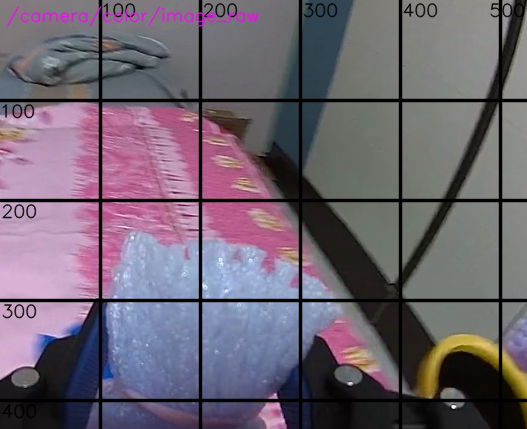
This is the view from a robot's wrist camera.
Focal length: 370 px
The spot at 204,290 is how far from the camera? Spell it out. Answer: seven centimetres
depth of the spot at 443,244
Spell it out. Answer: one hundred one centimetres
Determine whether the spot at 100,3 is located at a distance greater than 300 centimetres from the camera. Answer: no
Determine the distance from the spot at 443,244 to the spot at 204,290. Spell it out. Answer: one hundred nine centimetres
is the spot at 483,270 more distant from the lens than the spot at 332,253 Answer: no
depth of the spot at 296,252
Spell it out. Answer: fifty-one centimetres
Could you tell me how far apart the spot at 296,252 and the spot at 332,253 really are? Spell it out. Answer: one hundred three centimetres
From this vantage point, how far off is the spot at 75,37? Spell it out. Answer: one hundred three centimetres
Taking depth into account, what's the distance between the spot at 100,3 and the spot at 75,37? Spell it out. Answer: forty-two centimetres
